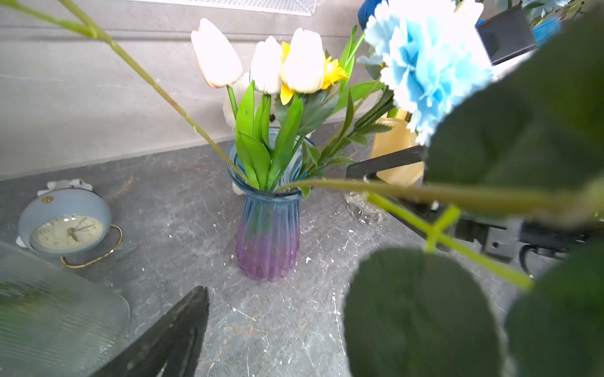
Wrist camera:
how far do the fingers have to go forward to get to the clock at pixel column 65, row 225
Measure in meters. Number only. 0.168
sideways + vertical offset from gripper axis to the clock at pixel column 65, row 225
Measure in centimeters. 32.1 to the left, 9.3 down
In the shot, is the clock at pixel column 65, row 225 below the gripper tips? no
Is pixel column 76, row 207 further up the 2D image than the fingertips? yes
